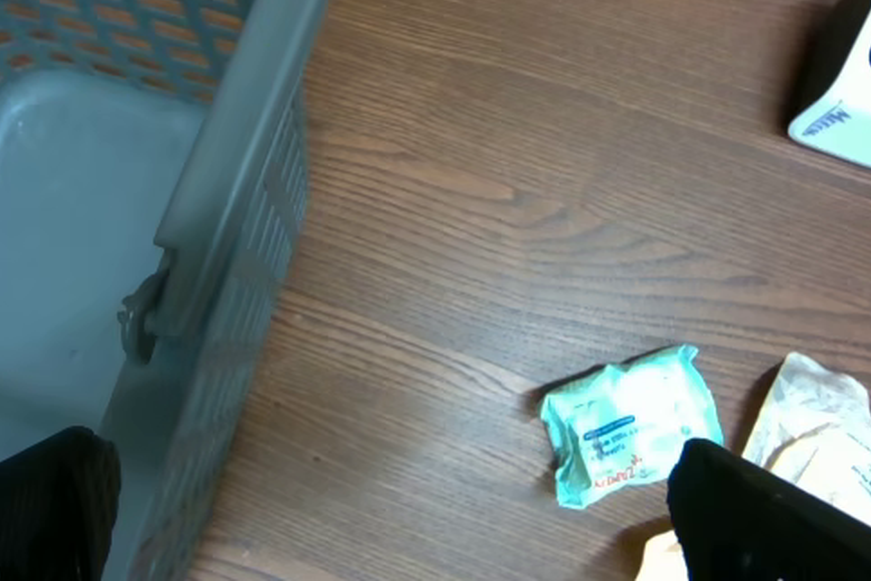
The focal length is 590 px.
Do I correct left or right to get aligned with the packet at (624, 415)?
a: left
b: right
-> b
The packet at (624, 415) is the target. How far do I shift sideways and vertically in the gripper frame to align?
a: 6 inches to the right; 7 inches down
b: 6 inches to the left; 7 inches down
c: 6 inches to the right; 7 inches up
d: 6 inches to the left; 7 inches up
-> a
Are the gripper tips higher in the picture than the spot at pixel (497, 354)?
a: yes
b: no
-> b
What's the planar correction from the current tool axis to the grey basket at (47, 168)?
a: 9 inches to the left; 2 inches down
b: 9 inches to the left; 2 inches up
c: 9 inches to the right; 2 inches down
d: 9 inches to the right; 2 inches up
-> a
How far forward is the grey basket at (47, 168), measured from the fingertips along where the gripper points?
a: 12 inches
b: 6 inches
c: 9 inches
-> a
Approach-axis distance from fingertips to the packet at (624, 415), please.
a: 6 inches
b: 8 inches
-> b
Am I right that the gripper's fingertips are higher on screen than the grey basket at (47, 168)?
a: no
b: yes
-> a
